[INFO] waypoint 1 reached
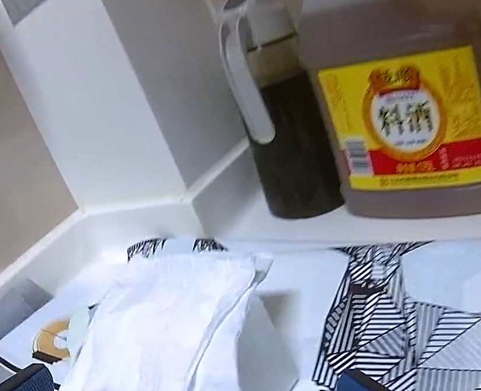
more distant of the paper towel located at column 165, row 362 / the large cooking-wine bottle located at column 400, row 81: The large cooking-wine bottle
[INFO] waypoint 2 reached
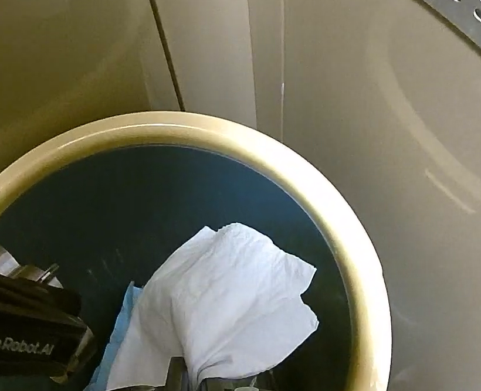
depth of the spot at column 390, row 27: 19.0 cm
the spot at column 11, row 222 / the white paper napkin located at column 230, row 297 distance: 19.3 cm
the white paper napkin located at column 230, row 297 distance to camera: 14.7 cm
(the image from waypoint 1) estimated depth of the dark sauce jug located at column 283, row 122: 33.6 cm
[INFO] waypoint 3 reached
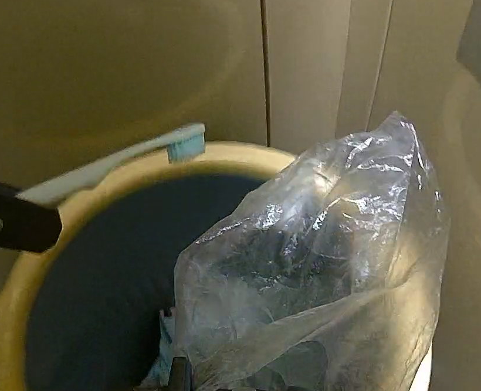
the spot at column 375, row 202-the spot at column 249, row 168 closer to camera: The spot at column 375, row 202
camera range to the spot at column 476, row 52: 20.0 cm
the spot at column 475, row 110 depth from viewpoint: 21.7 cm
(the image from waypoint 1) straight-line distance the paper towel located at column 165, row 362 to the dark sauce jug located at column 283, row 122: 22.2 cm
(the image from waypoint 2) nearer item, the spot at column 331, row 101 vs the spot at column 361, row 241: The spot at column 361, row 241
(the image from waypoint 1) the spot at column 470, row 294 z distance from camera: 19.7 cm
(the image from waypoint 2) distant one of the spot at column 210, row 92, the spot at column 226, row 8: The spot at column 210, row 92
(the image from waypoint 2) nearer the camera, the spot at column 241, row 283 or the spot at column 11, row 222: The spot at column 241, row 283
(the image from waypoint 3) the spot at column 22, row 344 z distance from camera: 24.8 cm
